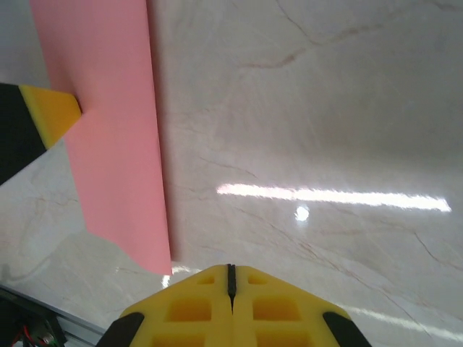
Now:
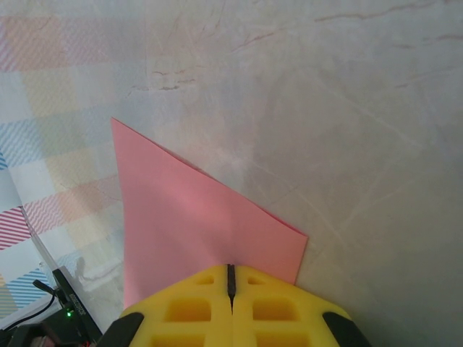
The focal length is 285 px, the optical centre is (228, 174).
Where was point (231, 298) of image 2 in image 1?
on the gripper
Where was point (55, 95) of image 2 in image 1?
out of view
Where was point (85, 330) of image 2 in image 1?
[19, 317]
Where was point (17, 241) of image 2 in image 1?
out of view
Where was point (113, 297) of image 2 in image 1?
[31, 206]
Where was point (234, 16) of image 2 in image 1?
out of view
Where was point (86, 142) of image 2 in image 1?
out of view
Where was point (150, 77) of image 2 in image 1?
out of view
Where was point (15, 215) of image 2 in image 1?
out of view
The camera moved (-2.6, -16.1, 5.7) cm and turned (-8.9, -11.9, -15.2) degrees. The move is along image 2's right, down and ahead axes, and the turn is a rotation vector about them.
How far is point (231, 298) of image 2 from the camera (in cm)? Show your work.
Match in image 1: it moves with the camera, so can't triangulate
Depth ≈ 7.0 cm
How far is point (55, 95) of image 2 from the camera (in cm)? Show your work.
Match in image 1: out of view, so can't triangulate
Depth ≈ 16.7 cm
